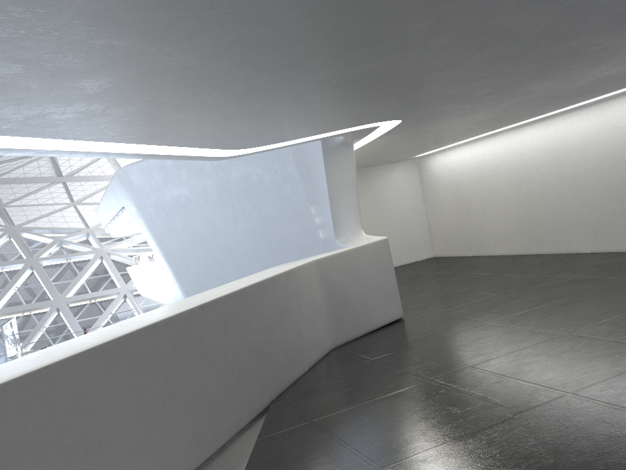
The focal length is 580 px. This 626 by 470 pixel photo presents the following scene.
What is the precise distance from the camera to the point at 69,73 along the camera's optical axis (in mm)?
4254

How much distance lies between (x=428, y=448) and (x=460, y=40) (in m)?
4.12

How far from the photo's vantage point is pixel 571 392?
6.30 metres

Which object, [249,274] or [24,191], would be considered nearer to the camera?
[249,274]

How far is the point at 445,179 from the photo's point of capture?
20.8 m

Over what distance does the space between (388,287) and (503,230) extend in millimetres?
8222

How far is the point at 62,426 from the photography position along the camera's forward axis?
191 inches

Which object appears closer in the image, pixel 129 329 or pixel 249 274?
pixel 129 329

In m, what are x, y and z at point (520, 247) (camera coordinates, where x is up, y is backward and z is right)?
(-0.38, -18.05, 6.44)

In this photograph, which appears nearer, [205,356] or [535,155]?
[205,356]

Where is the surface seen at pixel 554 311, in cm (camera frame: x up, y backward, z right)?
(-132, -1003, 418)

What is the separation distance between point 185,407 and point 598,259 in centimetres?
1165

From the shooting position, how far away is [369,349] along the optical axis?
395 inches

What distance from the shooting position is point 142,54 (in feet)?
13.8

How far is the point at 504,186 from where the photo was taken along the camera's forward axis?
59.6 feet

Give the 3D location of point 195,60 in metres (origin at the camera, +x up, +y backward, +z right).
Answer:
(1.38, -4.61, -0.93)

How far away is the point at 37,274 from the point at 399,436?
149ft

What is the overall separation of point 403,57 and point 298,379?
5206 millimetres

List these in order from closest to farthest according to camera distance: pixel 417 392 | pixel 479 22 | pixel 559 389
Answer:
pixel 479 22, pixel 559 389, pixel 417 392

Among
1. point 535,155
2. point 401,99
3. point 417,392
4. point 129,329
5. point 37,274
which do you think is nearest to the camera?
point 129,329

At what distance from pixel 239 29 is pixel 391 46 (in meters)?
1.96

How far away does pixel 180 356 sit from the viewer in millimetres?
6482

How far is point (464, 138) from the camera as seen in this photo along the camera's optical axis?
688 inches
